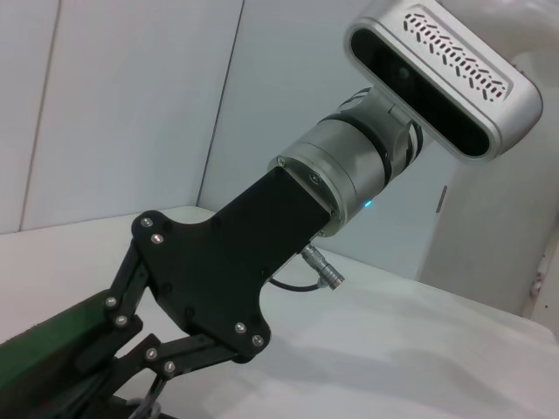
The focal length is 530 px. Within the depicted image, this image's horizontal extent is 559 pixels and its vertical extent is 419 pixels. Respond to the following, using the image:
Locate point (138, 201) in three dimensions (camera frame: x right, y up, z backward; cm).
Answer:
(-19.6, 1.5, -77.1)

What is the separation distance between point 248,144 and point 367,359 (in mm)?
499

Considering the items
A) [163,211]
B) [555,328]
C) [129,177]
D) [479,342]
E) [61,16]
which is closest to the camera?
[61,16]

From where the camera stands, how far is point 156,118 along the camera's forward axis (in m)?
0.744

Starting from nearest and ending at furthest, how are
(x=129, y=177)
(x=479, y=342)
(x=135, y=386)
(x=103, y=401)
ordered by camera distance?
(x=103, y=401) < (x=135, y=386) < (x=479, y=342) < (x=129, y=177)

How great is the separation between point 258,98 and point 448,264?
1.132 m

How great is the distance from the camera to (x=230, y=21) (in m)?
0.869

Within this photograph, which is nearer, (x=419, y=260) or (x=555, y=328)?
(x=419, y=260)

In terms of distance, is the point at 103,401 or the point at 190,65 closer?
the point at 103,401

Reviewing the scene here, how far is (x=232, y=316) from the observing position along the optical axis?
0.853ft

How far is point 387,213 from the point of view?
83.2 cm

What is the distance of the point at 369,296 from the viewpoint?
0.681 meters

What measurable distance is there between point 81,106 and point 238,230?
15.55 inches

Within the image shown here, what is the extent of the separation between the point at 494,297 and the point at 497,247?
0.556ft

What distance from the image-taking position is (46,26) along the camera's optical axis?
51.8cm

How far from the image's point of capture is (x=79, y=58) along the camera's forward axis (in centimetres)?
57.1

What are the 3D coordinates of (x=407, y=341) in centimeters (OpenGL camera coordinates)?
(14.0, -13.7, -56.3)

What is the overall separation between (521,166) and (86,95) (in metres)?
1.455

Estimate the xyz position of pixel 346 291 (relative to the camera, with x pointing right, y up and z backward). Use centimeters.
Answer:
(9.2, -10.1, -67.7)

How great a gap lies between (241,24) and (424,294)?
526mm

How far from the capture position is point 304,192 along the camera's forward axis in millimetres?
294

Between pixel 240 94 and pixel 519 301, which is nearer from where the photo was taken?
pixel 240 94

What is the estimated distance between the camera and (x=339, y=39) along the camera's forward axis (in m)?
0.841
